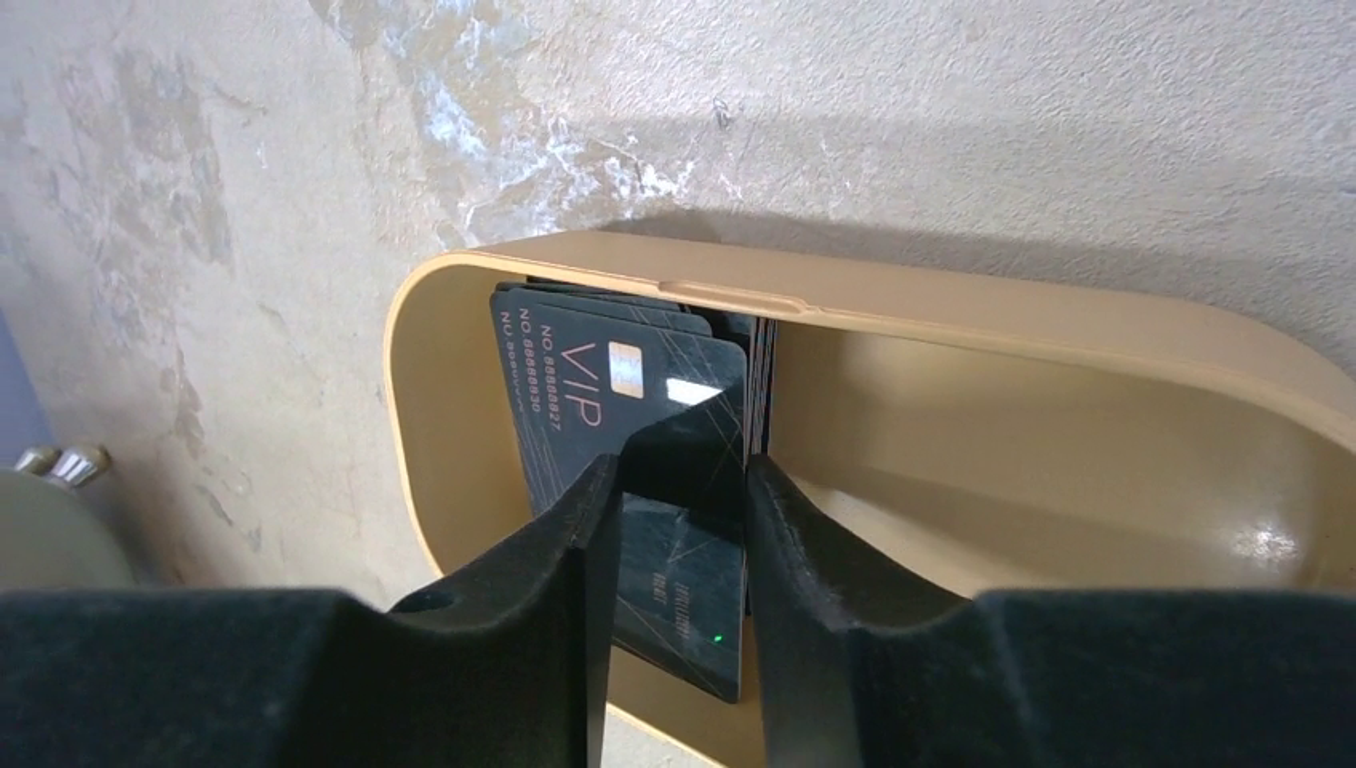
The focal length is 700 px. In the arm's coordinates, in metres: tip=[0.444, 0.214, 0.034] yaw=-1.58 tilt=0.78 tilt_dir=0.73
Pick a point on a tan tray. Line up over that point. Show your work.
Tan tray: at (1052, 436)
Going straight down, the gripper lands at: (683, 466)
Offset right in the image ~ 0.067 m
Offset up in the image ~ 0.017 m
Image right, in the arm's axes = (cos(yaw), sin(yaw)) = (cos(-1.58), sin(-1.58)) = (-0.009, -1.000)
Image up, in the arm's axes = (-sin(yaw), cos(yaw)) = (1.000, -0.009)
Move = offset right * image right + offset up * image up = 0.067 * (-0.009, -1.000) + 0.017 * (1.000, -0.009) = (0.016, -0.067) m
Target = tip + move = (0.444, 0.214) + (0.016, -0.067) = (0.460, 0.147) m
Distance to move = sqrt(0.016**2 + (-0.067)**2) = 0.069 m
Lined up before moving (within 0.02 m)? 0.069 >= 0.02, so no
